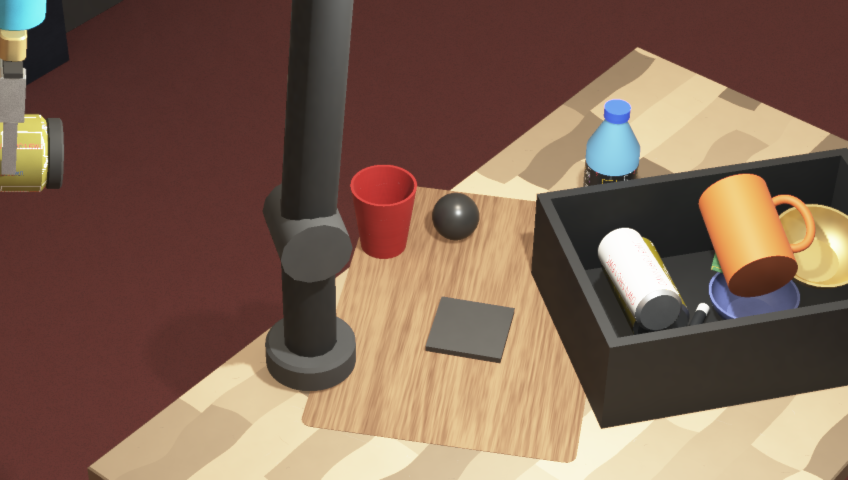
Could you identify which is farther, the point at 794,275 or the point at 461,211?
the point at 461,211

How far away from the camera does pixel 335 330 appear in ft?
6.75

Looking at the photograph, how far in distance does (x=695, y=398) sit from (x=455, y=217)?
0.37 metres

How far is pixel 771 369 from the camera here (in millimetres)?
2034

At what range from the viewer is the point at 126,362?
9.815 feet

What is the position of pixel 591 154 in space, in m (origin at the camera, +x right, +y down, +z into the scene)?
(0.193, -0.099, 2.180)

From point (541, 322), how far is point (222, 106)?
149.5cm

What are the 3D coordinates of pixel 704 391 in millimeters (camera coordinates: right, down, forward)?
(301, 163, 2030)

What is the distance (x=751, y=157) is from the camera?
7.862ft

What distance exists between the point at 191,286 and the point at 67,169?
0.40 metres

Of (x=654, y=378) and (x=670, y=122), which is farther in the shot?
(x=670, y=122)

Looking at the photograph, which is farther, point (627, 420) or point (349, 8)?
point (627, 420)

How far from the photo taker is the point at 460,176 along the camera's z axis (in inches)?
132.59

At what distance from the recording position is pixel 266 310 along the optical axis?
3090mm

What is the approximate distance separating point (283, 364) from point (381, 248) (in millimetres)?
237

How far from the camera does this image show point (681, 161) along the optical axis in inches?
94.00

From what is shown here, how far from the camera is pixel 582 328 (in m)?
2.04
